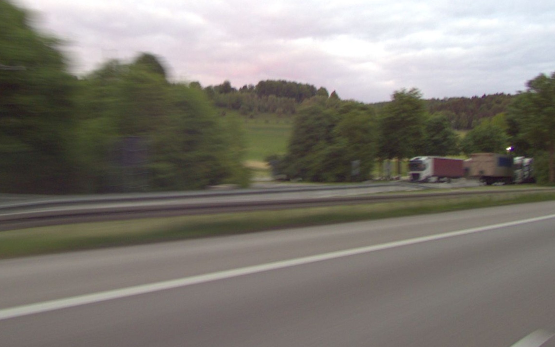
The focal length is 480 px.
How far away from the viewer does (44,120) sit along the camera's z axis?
78.0 feet

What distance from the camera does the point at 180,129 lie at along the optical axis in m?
39.6

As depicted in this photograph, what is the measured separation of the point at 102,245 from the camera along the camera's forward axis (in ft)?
30.0

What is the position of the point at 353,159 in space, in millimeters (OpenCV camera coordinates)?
(10240, -1875, 69610)

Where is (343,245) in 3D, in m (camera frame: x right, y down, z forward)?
(1.31, 1.43, 10.24)

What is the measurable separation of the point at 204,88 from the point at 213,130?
494cm

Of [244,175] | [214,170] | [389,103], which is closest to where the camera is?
[214,170]

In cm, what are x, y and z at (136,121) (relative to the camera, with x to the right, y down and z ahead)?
(-1005, -356, 3333)

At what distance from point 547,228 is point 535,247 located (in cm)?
444

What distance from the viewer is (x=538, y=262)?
909 cm

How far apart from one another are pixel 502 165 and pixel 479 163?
320cm

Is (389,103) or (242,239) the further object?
(389,103)

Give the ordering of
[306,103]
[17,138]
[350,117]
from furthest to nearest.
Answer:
[306,103]
[350,117]
[17,138]

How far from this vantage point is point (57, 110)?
26.3 meters

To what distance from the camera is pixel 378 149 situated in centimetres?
8003

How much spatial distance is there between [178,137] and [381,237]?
2636cm

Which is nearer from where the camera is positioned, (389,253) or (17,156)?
(389,253)

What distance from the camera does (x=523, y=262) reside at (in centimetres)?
893

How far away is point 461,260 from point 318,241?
2897 millimetres

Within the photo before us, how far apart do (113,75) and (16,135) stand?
14.1m

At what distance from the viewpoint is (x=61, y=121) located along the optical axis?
25213mm

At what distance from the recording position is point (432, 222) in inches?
631

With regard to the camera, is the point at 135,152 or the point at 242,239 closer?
the point at 242,239
